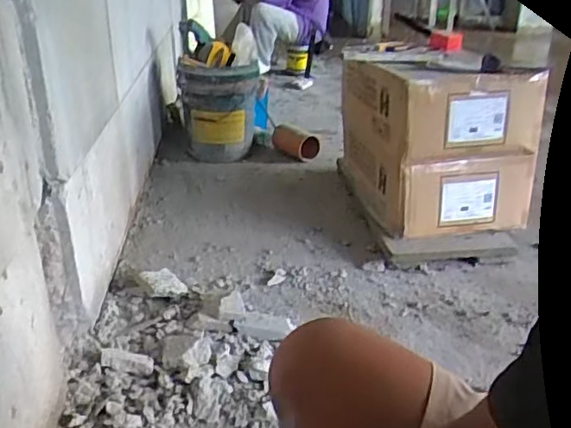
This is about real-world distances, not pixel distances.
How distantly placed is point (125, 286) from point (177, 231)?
337 mm

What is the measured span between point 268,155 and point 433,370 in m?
1.871

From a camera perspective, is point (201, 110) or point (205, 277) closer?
point (205, 277)

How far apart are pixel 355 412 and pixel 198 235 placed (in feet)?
4.321

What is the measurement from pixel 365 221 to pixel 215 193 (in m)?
0.568

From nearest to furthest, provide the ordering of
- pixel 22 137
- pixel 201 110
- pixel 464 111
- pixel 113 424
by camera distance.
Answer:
pixel 22 137 → pixel 113 424 → pixel 464 111 → pixel 201 110

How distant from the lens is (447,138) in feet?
4.939

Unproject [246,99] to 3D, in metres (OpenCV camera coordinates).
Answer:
(-0.150, -0.442, 2.310)

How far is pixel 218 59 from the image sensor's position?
238.7cm

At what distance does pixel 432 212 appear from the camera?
157.2cm

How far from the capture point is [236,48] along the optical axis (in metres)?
2.370

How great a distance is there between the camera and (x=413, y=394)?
517 millimetres

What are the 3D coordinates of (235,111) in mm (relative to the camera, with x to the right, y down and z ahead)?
(-192, -392, 2292)

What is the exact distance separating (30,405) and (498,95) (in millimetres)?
1219

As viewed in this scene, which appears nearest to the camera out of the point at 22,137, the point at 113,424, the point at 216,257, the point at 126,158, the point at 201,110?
the point at 22,137

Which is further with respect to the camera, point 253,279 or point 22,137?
point 253,279

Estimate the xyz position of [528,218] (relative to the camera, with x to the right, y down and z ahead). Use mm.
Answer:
(663, 13, 1633)

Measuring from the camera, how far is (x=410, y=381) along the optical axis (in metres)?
0.522

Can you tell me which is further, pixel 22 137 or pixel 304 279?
pixel 304 279

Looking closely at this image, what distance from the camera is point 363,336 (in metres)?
0.546

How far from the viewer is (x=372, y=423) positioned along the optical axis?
0.511m

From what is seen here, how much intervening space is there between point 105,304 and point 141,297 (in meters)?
0.083

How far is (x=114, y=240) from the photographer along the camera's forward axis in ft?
5.107
